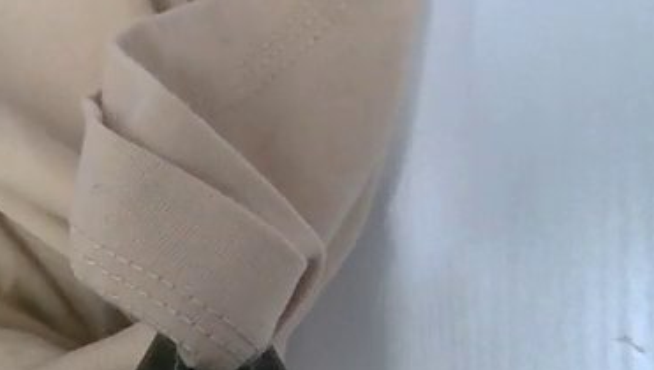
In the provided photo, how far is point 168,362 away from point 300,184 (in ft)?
0.182

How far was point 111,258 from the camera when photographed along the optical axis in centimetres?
11.6

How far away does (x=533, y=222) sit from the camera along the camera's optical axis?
179mm

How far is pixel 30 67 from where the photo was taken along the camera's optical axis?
0.179 meters

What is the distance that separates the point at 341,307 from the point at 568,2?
0.281 ft

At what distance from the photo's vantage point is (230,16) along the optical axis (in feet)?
0.531

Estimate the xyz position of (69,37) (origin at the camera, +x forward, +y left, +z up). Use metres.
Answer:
(0.177, 0.061, 0.035)

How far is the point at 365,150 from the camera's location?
0.553 feet

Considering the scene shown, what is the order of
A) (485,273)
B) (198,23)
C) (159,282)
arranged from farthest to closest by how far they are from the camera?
(485,273) → (198,23) → (159,282)

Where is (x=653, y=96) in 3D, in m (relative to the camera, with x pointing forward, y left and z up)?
(0.177, -0.070, 0.019)

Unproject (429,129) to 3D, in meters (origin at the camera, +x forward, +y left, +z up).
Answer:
(0.185, -0.023, 0.012)

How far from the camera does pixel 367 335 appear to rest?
184 mm

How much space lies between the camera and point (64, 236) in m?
0.177

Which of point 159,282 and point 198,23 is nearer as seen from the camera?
point 159,282

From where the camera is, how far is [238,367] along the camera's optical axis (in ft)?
0.385

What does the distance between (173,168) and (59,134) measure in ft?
0.224

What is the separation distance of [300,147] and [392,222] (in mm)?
35

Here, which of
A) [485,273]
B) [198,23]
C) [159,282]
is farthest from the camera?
[485,273]

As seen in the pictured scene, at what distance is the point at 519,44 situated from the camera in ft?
0.602

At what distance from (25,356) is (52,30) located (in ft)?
0.255

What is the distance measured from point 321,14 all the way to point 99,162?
66 millimetres

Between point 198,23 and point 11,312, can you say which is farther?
point 11,312

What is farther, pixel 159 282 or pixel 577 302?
pixel 577 302
